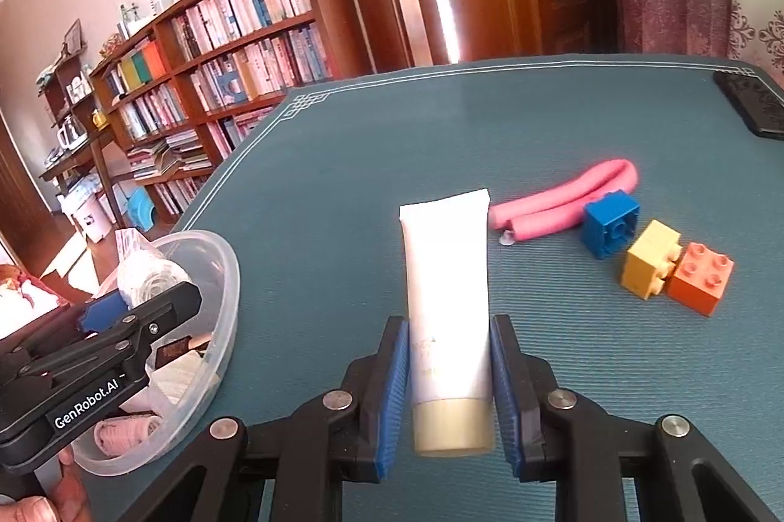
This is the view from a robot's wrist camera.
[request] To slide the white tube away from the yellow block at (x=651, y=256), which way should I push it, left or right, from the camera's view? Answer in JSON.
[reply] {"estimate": "left"}
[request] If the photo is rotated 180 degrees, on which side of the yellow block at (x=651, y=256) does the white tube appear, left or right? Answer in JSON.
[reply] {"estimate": "right"}
